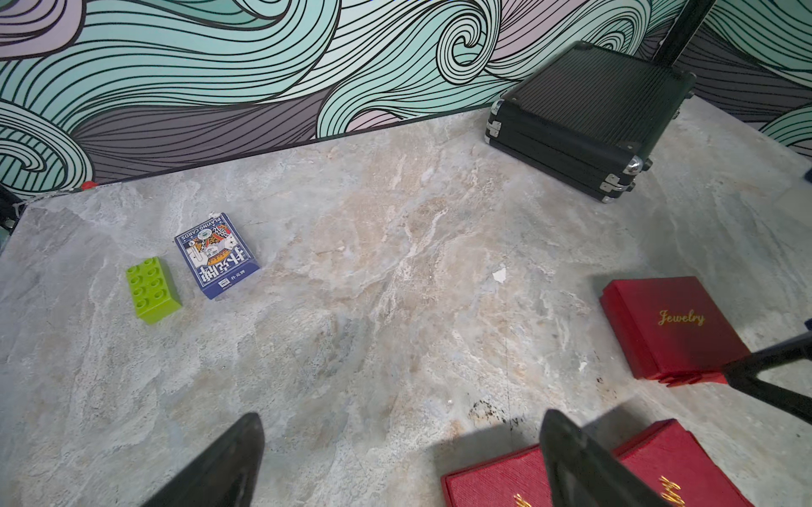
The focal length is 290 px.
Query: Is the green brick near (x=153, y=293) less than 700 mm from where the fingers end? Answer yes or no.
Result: yes
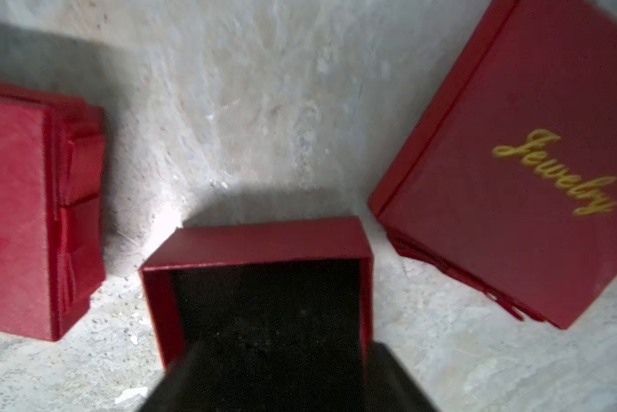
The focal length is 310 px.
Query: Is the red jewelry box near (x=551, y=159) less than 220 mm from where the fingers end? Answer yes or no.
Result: yes
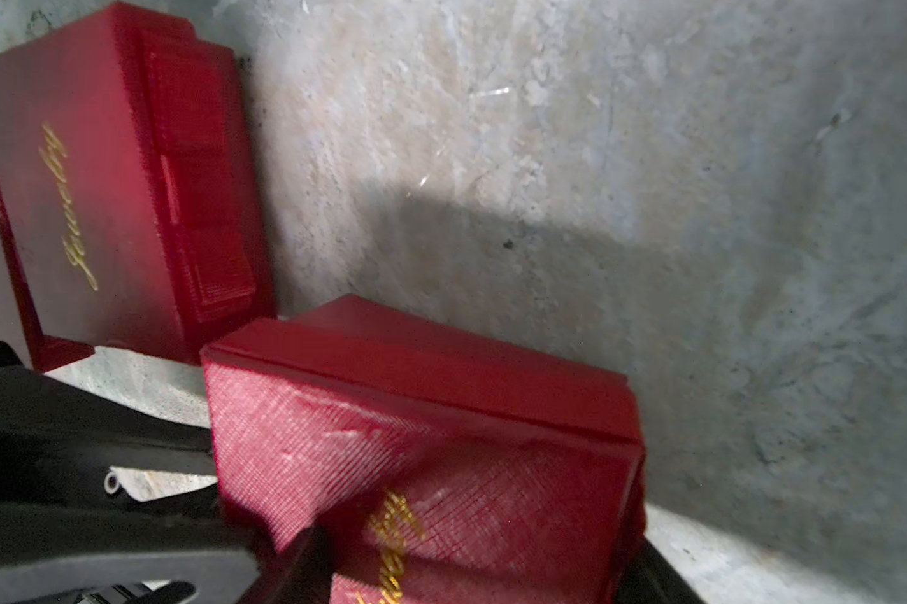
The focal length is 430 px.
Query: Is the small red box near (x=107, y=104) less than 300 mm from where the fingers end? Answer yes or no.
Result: yes
